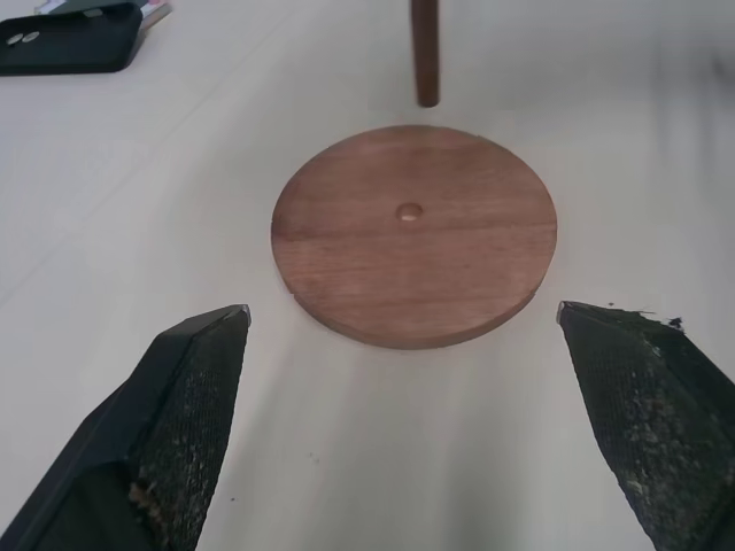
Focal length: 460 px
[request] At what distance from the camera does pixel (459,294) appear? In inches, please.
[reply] about 7.9 inches
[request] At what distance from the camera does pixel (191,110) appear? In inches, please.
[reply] about 13.0 inches
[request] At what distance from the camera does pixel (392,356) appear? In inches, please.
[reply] about 7.8 inches
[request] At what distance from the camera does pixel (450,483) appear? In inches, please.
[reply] about 6.4 inches
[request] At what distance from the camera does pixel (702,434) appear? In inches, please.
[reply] about 2.4 inches
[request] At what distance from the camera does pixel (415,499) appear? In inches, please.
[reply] about 6.4 inches
